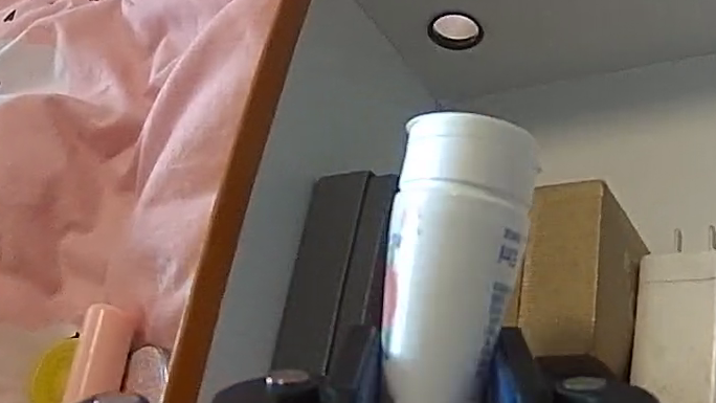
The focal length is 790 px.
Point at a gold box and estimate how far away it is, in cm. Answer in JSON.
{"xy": [577, 252], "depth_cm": 23.9}
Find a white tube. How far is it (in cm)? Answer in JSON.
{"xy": [456, 252], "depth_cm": 12.3}
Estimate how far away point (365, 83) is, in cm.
31.7
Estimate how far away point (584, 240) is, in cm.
24.0
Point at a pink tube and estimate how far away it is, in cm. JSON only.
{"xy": [106, 346], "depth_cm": 36.3}
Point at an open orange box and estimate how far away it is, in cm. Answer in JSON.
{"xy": [242, 210], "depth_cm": 24.1}
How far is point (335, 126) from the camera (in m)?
0.294
